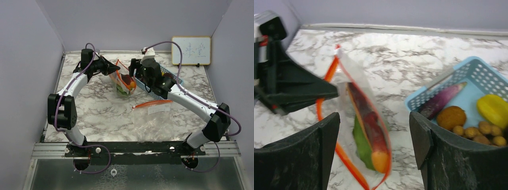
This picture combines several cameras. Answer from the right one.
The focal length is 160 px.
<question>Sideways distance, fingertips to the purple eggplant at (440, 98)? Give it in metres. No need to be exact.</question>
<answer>Right: 0.15 metres</answer>
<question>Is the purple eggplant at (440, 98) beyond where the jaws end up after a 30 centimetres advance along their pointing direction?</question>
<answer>No</answer>
